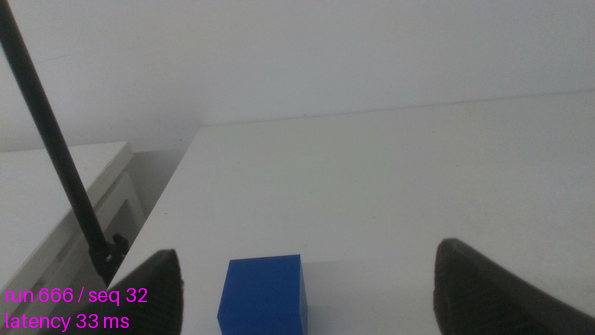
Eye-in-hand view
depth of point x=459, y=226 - 0.376 meters.
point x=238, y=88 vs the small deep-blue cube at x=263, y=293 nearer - The small deep-blue cube at x=263, y=293.
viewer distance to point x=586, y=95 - 0.575 meters.
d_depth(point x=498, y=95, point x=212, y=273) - 0.233 meters.
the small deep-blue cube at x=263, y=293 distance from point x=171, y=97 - 0.439 meters.
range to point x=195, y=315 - 0.328 meters.
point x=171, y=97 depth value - 0.632 meters.
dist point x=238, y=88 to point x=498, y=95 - 0.371 meters.
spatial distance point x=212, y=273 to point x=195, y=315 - 0.046 meters.
